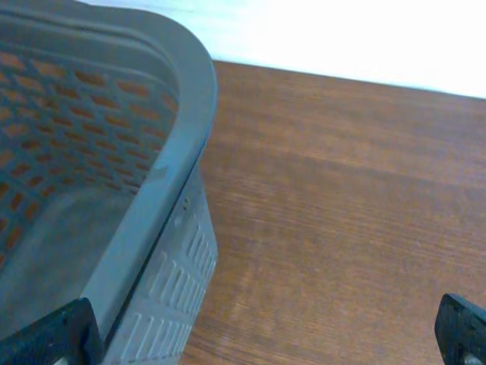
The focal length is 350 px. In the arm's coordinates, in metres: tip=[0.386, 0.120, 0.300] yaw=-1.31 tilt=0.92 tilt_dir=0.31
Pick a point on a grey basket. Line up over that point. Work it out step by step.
Grey basket: at (71, 86)
Spot straight below the gripper: (287, 354)
Offset right in the picture ≈ -0.157 m
Offset up in the picture ≈ 0.179 m
Picture right, in the arm's axes = (cos(yaw), sin(yaw)) = (cos(-1.31), sin(-1.31)) = (0.258, -0.966)
Picture up, in the arm's axes = (-sin(yaw), cos(yaw)) = (0.966, 0.258)
Move = offset right * picture right + offset up * picture up = -0.157 * (0.258, -0.966) + 0.179 * (0.966, 0.258) = (0.132, 0.198) m
Target = tip + move = (0.386, 0.120) + (0.132, 0.198) = (0.518, 0.318) m
Distance to move = sqrt(0.132^2 + 0.198^2) = 0.238 m
Lined up already (within 0.02 m)? 0.238 >= 0.02, so no
